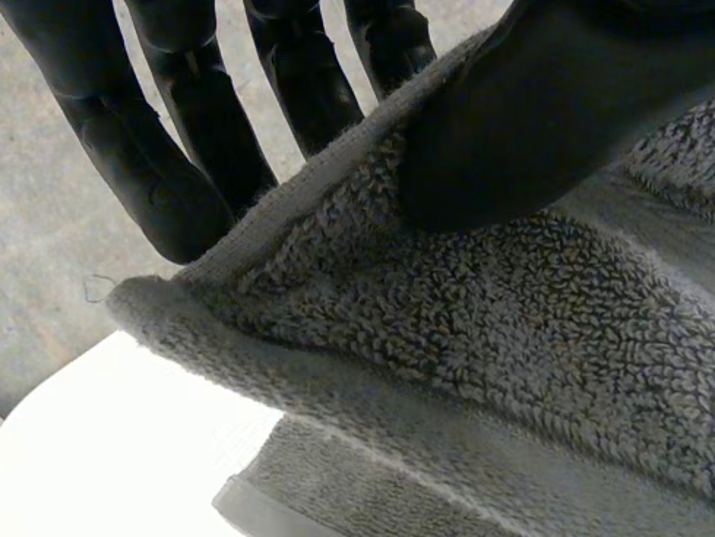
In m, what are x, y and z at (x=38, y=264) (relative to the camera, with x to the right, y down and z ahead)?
(-0.334, -0.005, 0.596)

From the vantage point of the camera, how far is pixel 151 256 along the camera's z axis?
2.073 feet

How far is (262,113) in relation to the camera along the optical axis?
0.628 meters

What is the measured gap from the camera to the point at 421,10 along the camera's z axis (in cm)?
65.5

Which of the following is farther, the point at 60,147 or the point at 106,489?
the point at 60,147

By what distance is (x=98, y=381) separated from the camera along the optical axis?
0.545m

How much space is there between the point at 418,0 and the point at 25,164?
0.457 metres

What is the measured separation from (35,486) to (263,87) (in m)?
0.434

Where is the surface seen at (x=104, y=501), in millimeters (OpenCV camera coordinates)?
(-174, 160, 393)

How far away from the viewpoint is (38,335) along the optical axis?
61.6 cm

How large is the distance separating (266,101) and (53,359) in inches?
14.47

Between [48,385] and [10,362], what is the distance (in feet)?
0.181

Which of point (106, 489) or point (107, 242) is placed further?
point (107, 242)

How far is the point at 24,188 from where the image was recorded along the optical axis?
57.1 cm

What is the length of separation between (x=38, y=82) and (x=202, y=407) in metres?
0.360

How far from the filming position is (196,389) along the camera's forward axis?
46.6cm

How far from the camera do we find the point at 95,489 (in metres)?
0.407

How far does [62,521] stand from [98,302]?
282mm

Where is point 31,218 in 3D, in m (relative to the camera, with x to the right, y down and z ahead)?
(-0.334, -0.051, 0.581)

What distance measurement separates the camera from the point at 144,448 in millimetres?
425
